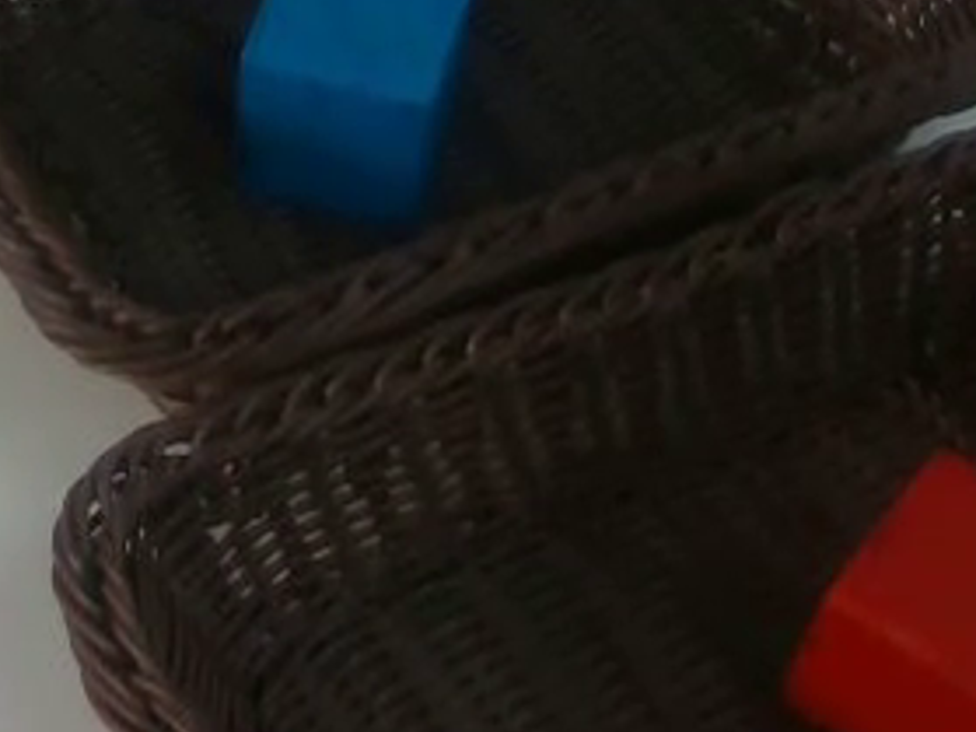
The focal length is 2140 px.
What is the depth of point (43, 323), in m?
0.475
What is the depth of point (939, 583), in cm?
45.0
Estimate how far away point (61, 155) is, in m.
0.576
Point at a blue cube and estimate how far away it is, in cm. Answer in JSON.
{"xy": [358, 26], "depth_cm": 53.5}
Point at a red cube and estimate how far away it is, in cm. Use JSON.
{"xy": [956, 635], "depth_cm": 44.2}
